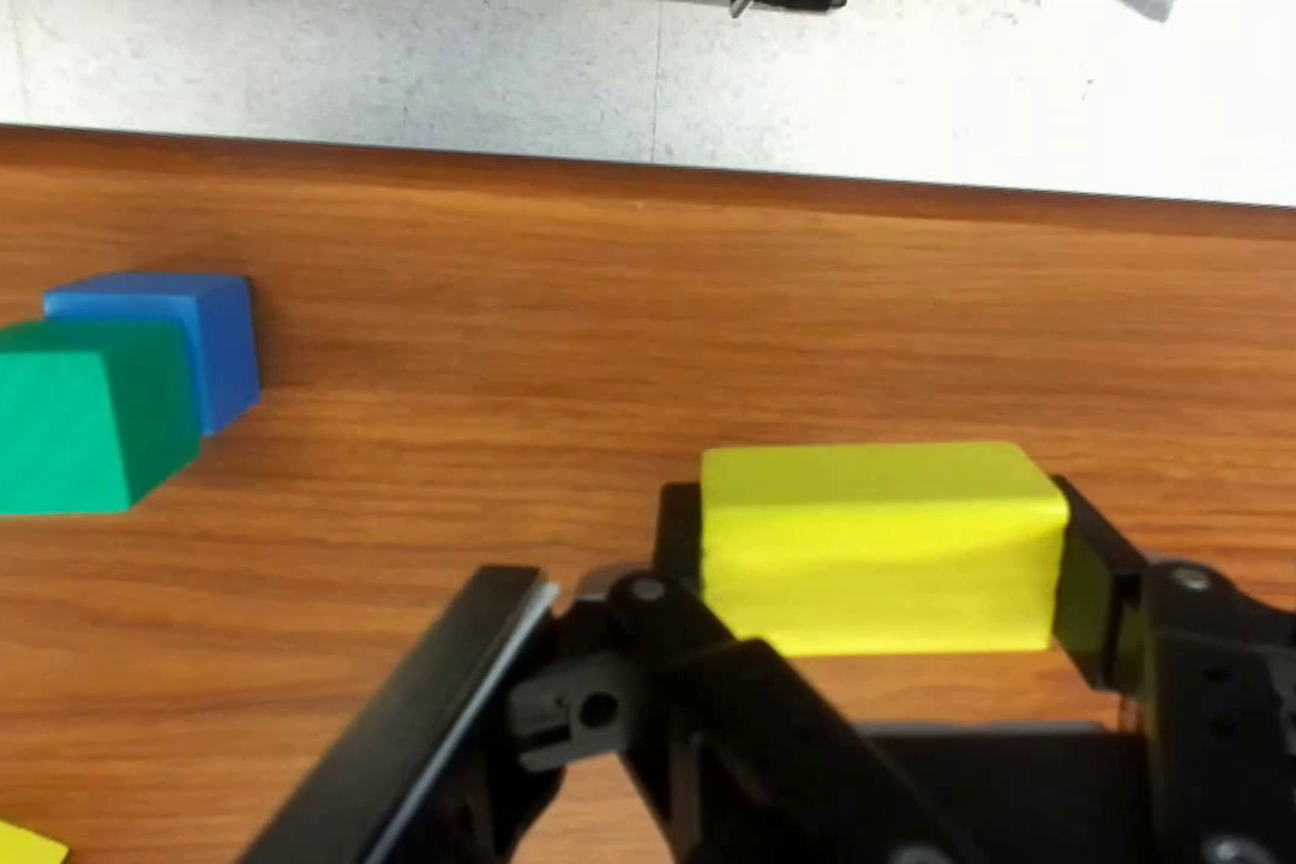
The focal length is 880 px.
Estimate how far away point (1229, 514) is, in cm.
25.0
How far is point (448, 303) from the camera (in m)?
0.209
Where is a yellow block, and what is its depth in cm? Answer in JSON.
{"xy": [877, 589], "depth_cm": 15.1}
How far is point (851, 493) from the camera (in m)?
0.151
